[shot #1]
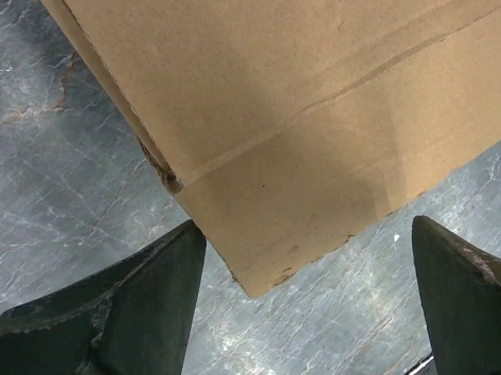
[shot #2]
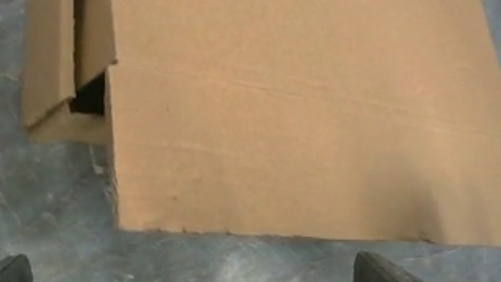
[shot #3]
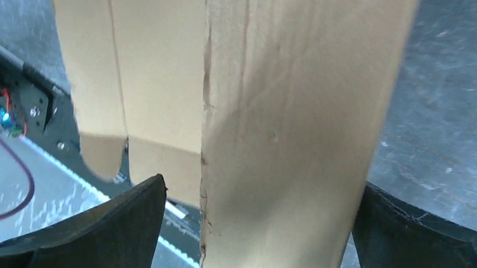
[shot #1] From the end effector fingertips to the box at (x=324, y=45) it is 62 mm.
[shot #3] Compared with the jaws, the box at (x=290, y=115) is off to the right.
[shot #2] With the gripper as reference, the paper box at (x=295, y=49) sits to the right.
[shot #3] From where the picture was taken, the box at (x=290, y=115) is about 107 mm away.
